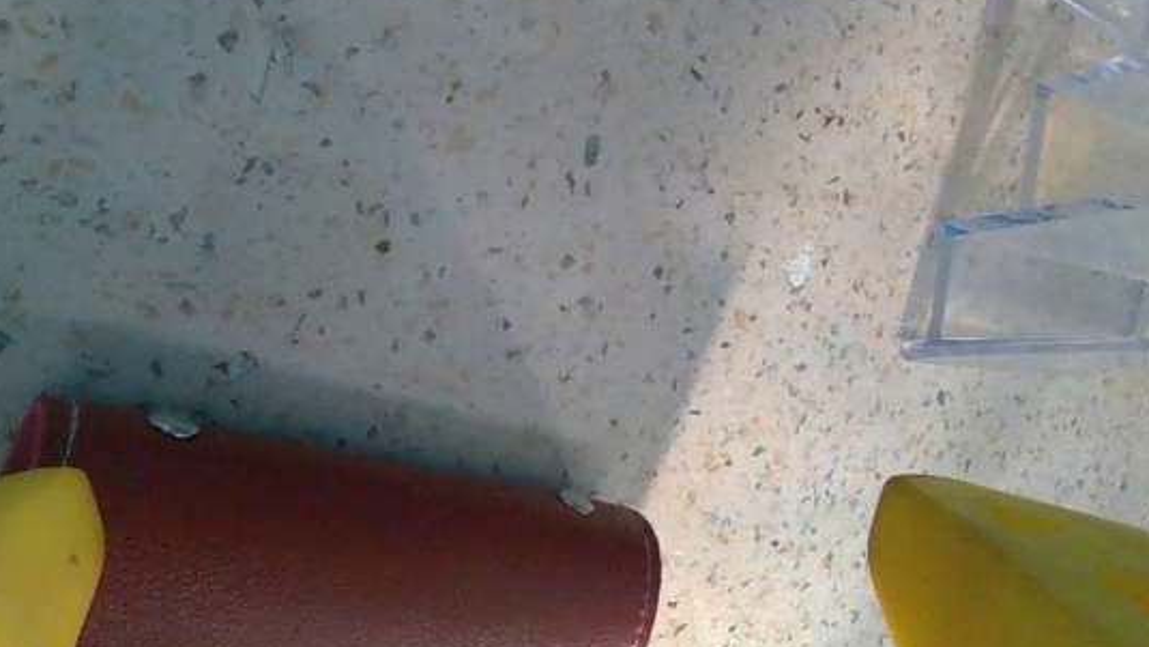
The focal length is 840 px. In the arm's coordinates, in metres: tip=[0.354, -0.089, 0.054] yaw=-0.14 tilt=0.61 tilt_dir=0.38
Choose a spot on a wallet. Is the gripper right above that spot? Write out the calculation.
Wallet: pixel (291, 585)
Spot straight below the gripper: (337, 386)
Error right in the picture ≈ -0.016 m
Error up in the picture ≈ -0.015 m
Picture right, in the arm's axes = (cos(yaw), sin(yaw)) = (cos(-0.14), sin(-0.14)) = (0.990, -0.140)
Picture up, in the arm's axes = (-sin(yaw), cos(yaw)) = (0.140, 0.990)
Move = error right × picture right + error up × picture up = -0.016 × (0.990, -0.140) + (-0.015) × (0.140, 0.990) = (-0.018, -0.013) m
New position = tip + move = (0.354, -0.089) + (-0.018, -0.013) = (0.336, -0.102) m
Distance to move = √((-0.018)² + (-0.013)²) = 0.022 m
Lined up (within 0.02 m)? 0.022 ≥ 0.02, so no
